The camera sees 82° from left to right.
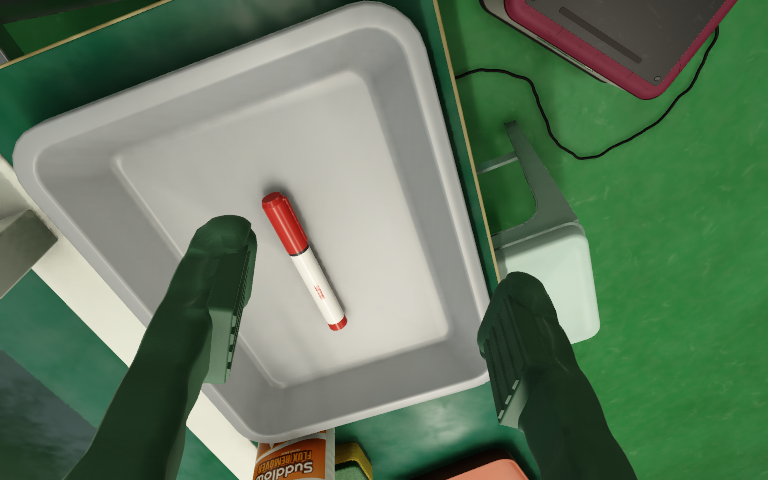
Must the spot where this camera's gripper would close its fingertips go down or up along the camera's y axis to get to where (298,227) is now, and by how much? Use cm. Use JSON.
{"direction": "up", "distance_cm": 2.4}

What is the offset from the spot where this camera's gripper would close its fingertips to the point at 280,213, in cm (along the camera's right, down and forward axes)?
(-7.2, -3.4, 18.4)

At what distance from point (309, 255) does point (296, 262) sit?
11 mm

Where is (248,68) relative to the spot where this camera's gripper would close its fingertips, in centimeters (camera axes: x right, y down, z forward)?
(-7.3, -11.1, 11.0)

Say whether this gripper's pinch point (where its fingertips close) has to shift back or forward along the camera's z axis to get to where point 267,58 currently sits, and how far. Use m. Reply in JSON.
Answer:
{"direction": "forward", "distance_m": 0.108}

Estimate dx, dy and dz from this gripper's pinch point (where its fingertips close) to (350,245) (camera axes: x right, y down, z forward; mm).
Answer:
(-24, -10, 225)

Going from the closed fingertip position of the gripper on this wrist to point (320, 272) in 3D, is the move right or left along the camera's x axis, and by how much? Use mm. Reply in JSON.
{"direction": "left", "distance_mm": 49}

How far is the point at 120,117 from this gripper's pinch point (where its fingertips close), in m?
0.209

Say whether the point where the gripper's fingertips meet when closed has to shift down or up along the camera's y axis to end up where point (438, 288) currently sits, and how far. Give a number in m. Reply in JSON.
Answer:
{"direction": "down", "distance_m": 0.028}

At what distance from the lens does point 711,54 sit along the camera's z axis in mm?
1057

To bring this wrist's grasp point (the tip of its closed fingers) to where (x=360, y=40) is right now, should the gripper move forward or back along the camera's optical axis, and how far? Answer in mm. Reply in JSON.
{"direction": "forward", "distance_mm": 118}

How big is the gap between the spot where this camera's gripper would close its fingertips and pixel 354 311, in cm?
26.9

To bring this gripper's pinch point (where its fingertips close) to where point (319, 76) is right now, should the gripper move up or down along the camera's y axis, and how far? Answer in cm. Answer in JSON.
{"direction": "up", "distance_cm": 12.1}

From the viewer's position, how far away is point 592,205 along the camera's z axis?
1.259 meters

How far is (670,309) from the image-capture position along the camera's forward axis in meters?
1.518

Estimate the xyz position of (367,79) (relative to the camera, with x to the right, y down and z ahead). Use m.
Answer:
(-0.011, -0.106, 0.290)

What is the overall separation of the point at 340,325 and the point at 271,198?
131 mm

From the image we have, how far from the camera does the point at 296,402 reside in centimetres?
43.3

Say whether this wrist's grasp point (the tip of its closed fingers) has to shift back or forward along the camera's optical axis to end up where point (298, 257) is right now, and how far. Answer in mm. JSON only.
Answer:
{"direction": "forward", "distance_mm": 206}

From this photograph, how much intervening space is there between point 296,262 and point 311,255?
0.042 feet
